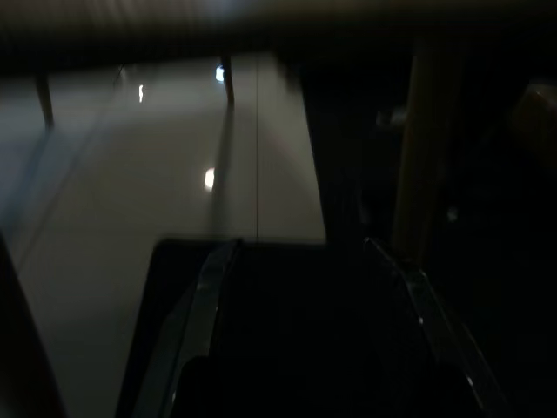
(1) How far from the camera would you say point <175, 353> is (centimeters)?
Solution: 6.7 cm
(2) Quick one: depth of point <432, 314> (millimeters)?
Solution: 74 mm
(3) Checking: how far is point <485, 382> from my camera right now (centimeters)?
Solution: 6.3 cm
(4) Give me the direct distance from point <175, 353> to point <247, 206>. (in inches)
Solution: 38.1 in
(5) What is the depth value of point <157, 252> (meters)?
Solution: 0.897 m
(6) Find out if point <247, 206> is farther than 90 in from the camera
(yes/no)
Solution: No
